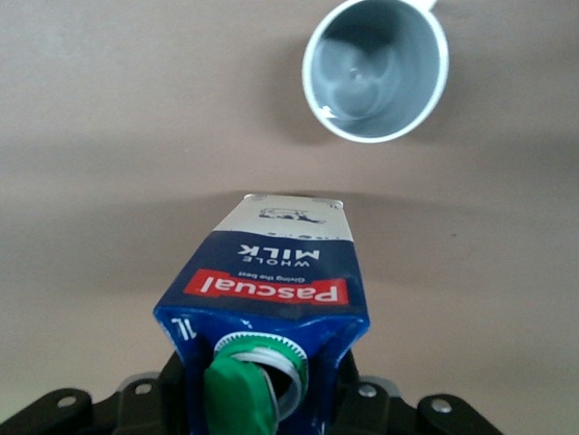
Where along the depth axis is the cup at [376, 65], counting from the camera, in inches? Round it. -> Somewhere near 12 in.
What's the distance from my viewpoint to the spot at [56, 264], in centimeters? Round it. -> 38 cm or so.
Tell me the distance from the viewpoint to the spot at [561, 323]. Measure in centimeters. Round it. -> I'd estimate 38 cm.
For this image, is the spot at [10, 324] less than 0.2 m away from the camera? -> no
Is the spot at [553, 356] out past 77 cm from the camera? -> no
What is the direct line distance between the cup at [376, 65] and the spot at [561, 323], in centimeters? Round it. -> Roughly 30 cm in a straight line.
